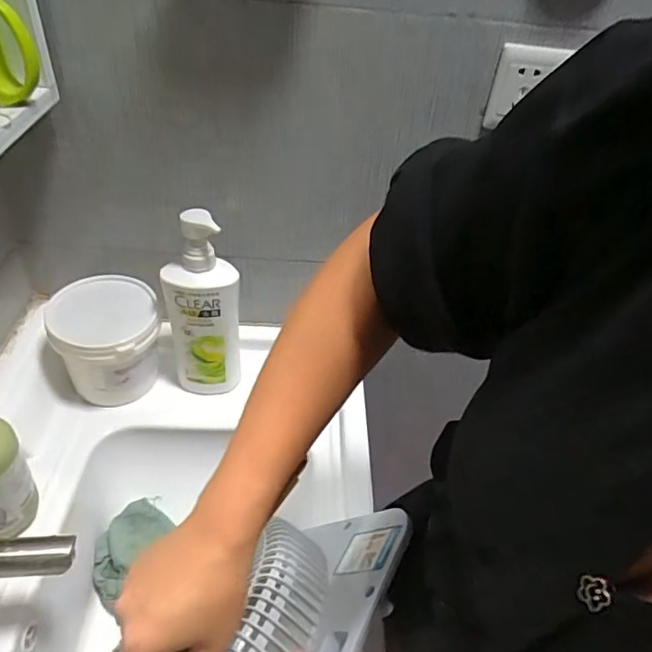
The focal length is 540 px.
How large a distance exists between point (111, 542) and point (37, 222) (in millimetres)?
411

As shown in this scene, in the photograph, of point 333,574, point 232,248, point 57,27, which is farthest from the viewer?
point 232,248

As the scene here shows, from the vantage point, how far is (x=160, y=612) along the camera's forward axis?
0.31 metres

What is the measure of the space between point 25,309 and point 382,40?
0.57 metres

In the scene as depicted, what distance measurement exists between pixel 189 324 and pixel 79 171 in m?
0.23

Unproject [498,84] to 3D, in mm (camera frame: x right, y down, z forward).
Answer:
(188, -263, 585)

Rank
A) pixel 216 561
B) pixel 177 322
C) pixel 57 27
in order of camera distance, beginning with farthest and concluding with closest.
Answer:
pixel 177 322 → pixel 57 27 → pixel 216 561

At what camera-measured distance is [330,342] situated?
0.33m

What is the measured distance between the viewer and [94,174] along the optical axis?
66.3 centimetres

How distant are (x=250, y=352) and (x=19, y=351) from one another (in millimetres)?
287

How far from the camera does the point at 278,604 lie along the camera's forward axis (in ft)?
1.32

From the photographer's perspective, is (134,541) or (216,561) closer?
(216,561)

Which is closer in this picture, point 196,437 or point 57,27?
point 57,27

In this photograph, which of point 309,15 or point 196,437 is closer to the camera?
point 309,15

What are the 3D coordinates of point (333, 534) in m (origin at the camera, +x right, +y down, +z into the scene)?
(0.007, 0.199, 0.514)

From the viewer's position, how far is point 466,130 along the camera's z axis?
0.62m

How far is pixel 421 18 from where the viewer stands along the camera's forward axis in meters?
0.54

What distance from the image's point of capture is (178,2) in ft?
1.75

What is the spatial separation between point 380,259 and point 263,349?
47.9cm

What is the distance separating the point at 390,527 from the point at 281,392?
0.652 feet

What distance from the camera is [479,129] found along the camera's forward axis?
2.026 feet

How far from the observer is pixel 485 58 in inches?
22.28

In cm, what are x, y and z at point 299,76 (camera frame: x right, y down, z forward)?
(-2.9, -26.7, 58.3)
